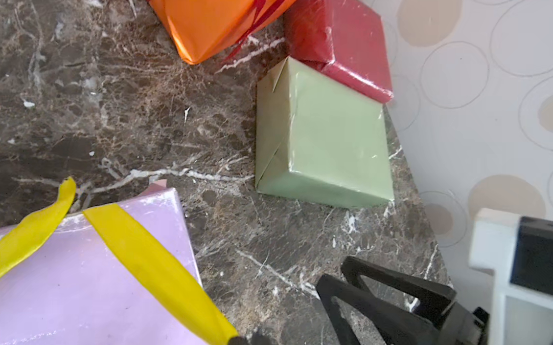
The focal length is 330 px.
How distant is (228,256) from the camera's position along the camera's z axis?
12.70 inches

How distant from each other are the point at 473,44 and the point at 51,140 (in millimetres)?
615

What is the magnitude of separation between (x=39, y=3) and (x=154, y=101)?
0.391ft

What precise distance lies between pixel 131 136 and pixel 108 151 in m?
0.03

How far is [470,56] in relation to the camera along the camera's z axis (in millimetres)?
572

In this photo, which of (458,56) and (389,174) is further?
(458,56)

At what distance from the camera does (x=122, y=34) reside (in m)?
0.31

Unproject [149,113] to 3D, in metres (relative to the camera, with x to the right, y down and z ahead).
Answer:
(-0.123, -0.053, 0.304)

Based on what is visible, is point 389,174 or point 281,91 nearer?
point 281,91

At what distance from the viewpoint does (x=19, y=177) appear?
0.22 meters

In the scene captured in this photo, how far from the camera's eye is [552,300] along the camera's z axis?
0.578 ft

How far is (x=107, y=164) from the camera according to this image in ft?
0.88

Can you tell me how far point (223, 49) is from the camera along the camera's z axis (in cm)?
36.8

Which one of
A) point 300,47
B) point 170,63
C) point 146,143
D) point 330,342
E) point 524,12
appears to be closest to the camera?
point 146,143

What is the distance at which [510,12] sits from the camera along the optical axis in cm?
52.6

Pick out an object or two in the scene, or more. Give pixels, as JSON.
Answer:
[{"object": "yellow ribbon", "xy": [158, 268]}]

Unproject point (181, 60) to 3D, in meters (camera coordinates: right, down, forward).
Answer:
(-0.103, -0.112, 0.343)

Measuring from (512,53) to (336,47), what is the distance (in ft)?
1.04
